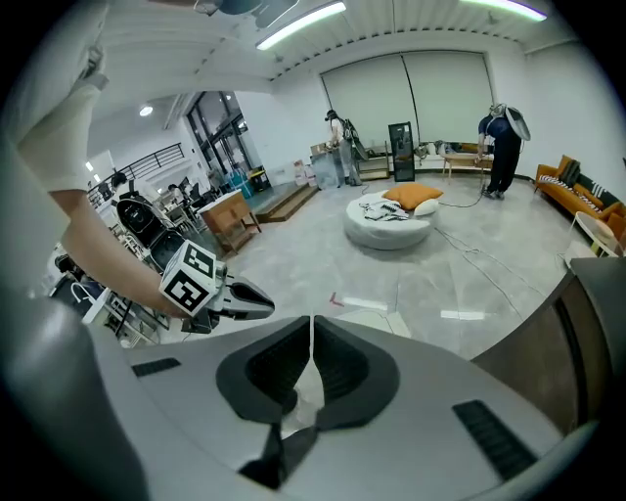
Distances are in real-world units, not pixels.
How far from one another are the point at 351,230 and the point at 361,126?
2800 millimetres

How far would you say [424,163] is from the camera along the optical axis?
93.10 inches

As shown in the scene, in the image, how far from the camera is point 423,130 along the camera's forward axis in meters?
2.15

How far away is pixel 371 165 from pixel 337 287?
2875 millimetres

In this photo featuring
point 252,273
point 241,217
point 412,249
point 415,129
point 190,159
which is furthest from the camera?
point 190,159

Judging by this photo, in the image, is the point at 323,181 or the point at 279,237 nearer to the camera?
the point at 279,237

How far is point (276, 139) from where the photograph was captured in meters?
3.40

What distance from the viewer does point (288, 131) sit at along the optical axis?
316.1 cm

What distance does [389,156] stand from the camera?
264.5 cm

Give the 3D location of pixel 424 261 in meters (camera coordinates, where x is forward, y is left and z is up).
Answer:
(1.009, -0.868, -0.117)

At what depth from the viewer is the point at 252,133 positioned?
351.6cm

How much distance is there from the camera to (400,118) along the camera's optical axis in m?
2.19

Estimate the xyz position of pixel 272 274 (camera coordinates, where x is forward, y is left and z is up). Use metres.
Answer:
(1.442, 0.426, -0.277)

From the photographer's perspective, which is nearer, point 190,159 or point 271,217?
point 271,217

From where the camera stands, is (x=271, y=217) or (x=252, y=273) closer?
(x=252, y=273)

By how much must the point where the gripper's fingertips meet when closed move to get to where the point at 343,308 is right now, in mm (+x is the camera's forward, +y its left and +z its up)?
(842, -203, -365)

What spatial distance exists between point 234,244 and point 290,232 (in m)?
0.85

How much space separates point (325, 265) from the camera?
1.33 m

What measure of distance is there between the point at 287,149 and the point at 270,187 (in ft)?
4.15

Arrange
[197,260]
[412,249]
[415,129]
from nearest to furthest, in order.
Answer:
[197,260] → [412,249] → [415,129]

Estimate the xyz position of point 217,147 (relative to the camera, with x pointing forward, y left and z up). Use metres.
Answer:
(4.658, 3.901, 4.007)

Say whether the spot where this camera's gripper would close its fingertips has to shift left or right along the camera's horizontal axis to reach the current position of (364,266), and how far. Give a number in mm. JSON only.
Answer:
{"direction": "right", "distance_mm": 415}

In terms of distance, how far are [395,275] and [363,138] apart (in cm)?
312.9

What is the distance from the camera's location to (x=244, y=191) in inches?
154.63

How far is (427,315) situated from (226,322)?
1.52 m

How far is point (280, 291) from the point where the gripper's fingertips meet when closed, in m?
1.22

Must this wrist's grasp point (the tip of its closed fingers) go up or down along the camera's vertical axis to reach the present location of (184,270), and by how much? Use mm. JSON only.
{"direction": "up", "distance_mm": 22}
